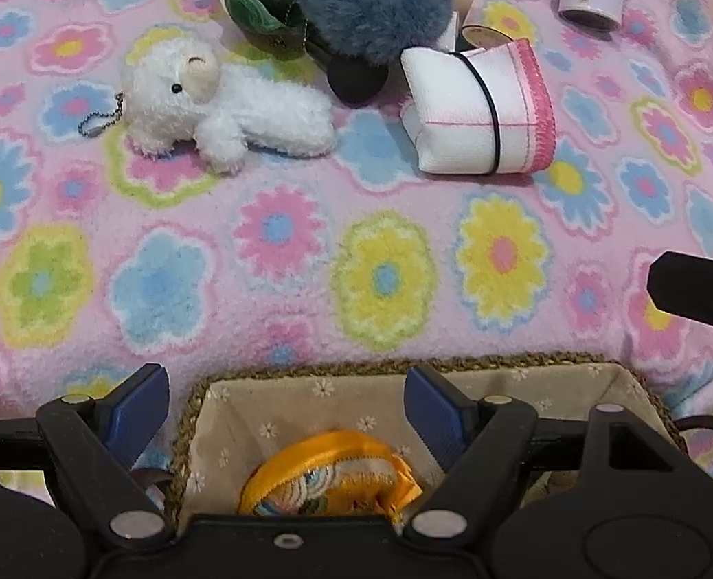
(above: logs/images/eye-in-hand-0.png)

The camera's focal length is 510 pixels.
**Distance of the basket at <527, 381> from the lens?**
9.6 inches

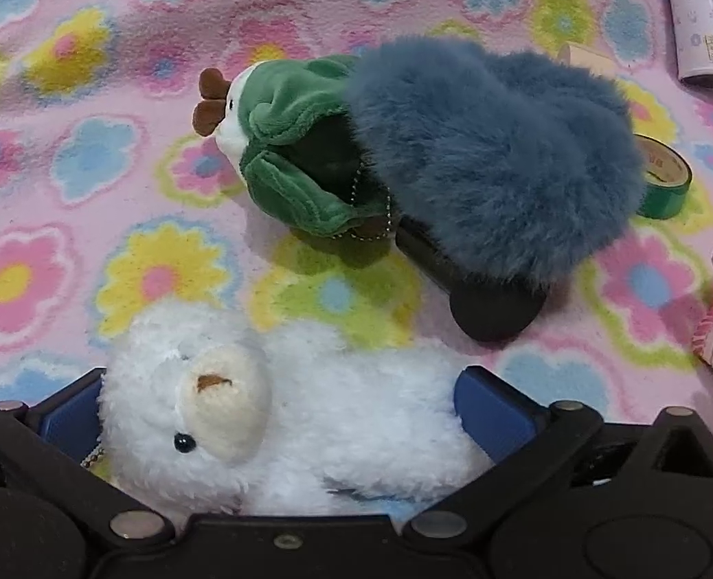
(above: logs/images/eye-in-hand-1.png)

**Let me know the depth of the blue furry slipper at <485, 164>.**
4.9 inches

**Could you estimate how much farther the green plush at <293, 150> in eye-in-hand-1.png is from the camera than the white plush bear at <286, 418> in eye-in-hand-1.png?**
1.7 inches

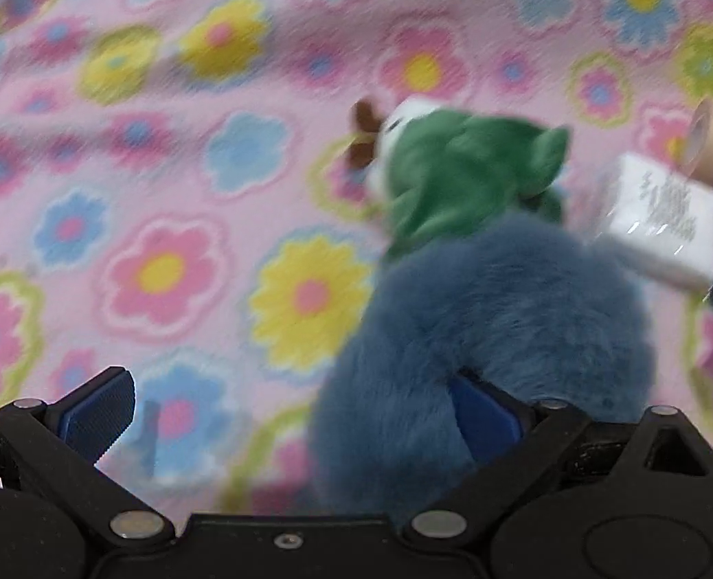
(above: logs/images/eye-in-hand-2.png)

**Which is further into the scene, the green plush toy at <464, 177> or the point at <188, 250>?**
the point at <188, 250>

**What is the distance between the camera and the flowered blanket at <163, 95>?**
10.4 inches

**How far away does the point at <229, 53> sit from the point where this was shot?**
10.2 inches

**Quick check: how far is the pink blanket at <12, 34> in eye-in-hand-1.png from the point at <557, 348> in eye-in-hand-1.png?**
13.0 inches

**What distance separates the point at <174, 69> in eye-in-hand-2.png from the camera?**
10.2 inches

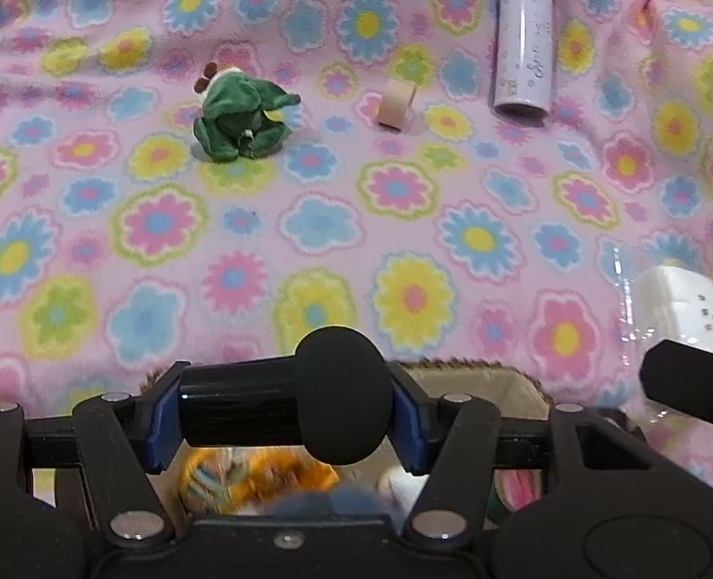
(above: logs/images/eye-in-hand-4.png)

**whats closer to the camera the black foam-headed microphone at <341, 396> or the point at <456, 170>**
the black foam-headed microphone at <341, 396>

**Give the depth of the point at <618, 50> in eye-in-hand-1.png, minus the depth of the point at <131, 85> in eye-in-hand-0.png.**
2.7 inches

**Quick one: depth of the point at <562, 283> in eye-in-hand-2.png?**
5.5 inches

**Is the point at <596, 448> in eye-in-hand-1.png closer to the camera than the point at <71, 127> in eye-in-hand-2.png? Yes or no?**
yes

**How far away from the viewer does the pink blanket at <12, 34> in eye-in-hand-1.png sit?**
9.0 inches

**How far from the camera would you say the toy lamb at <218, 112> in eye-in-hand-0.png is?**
9.1 inches

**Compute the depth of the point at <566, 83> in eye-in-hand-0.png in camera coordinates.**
14.0 inches

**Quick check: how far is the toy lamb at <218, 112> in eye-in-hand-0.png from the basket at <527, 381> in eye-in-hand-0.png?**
7.9 inches

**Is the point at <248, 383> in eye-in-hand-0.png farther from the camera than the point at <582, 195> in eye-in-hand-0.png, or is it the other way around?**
the point at <582, 195> in eye-in-hand-0.png

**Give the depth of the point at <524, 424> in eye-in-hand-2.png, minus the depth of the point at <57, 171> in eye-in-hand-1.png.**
-4.6 inches

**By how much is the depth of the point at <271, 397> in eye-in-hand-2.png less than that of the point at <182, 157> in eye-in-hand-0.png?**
2.4 inches

